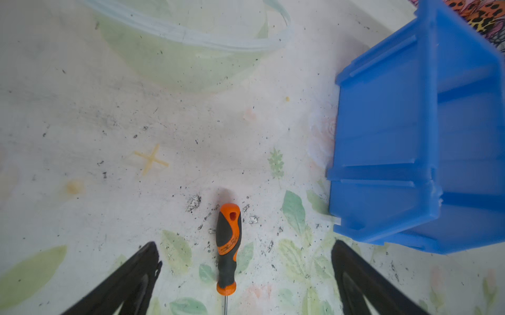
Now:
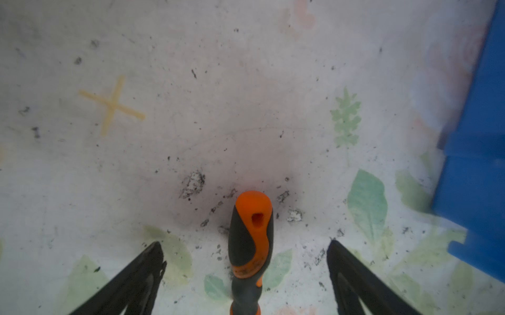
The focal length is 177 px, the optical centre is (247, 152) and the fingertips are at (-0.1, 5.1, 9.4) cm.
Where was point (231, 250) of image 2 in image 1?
[218, 237]
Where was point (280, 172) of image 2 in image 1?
[243, 193]
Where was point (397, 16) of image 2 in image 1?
[294, 114]
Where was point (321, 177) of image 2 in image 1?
[266, 195]
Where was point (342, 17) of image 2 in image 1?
[269, 115]
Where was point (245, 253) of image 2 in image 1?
[227, 237]
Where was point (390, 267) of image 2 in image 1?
[313, 251]
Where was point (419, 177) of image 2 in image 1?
[319, 193]
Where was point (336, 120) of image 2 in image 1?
[271, 164]
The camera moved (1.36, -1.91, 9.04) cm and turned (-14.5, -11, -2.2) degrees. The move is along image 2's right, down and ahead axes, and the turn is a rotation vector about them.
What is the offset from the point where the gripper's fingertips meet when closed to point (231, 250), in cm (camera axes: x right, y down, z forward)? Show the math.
In image 1: (218, 237)
Lens distortion: small
Without the rotation = (218, 237) rotated by (14.5, 11, 2.2) degrees = (251, 186)
Disparity in y = 186 - 250 = -64 px
Pixels from centre = 186 - 152 = 34 px
Depth = (focal length · move down - pixels from centre · move ahead) / disparity = (177 · (-1.91) - 34 · 9.04) / (-64) = (-338.07 - 307.36) / (-64) = -645.43 / (-64) = 10.1 cm
Right of the camera ≈ -0.9 cm
Down from the camera ≈ 5.2 cm
From the fingertips = (right, down, depth) - fingertips = (-0.9, 5.2, 10.1) - (-0.1, 5.1, 9.4) = (-0.8, 0.1, 0.7) cm
Between the fingers? maybe
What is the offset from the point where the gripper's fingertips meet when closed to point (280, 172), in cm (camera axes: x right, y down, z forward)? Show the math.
In image 1: (243, 193)
Lens distortion: small, but non-square pixels can throw off triangulation
Depth by eye ≈ 11.4 cm
Right of the camera = (x - centre x) · depth / focal length = (280 - 247) · 11.4 / 177 = 2.1 cm
Down from the camera = (y - centre y) · depth / focal length = (172 - 152) · 11.4 / 177 = 1.3 cm
From the fingertips = (right, down, depth) - fingertips = (2.1, 1.3, 11.4) - (-0.1, 5.1, 9.4) = (2.2, -3.8, 2.0) cm
Between the fingers? no
